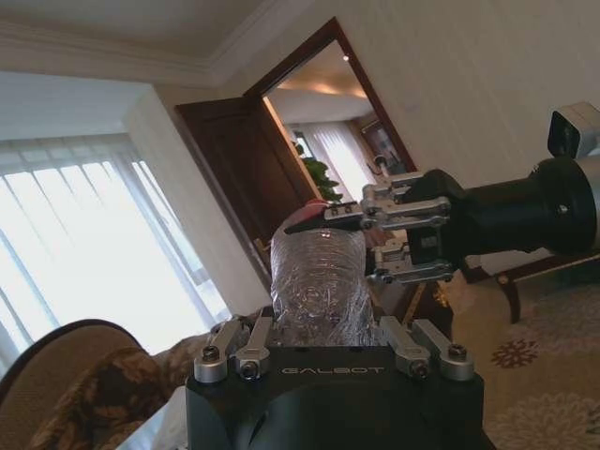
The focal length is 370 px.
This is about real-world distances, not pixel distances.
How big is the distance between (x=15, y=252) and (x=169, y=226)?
1.000 metres

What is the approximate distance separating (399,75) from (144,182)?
2055 millimetres

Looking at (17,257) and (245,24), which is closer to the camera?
(17,257)

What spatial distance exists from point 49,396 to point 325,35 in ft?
8.242

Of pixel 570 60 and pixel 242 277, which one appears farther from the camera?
pixel 242 277

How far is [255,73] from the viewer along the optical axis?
2824 millimetres

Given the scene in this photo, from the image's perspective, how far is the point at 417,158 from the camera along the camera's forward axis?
93.40 inches

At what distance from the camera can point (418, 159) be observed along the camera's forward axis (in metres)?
2.374

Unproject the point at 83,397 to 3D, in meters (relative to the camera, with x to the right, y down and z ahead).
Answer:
(-0.897, 0.695, 1.517)

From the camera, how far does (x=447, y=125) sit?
2.227 m

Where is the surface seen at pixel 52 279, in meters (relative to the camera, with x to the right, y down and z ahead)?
(-1.511, 0.309, 2.238)

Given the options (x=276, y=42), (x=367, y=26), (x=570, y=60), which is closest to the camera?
(x=570, y=60)

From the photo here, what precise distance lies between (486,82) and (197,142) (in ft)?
5.909

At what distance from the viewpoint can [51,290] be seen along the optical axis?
2.208 metres

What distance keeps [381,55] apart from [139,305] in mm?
2297

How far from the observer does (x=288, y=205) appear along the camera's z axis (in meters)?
2.752

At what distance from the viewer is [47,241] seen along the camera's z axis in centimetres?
229.9

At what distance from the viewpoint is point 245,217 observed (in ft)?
8.225

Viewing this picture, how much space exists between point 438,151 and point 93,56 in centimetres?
214.3

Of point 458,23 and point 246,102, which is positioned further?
point 246,102

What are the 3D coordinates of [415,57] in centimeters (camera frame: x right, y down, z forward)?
(69.2, -103.3, 221.0)

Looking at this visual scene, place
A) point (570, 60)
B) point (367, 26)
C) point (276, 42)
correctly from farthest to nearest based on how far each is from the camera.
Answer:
1. point (276, 42)
2. point (367, 26)
3. point (570, 60)

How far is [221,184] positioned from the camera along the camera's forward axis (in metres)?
2.463
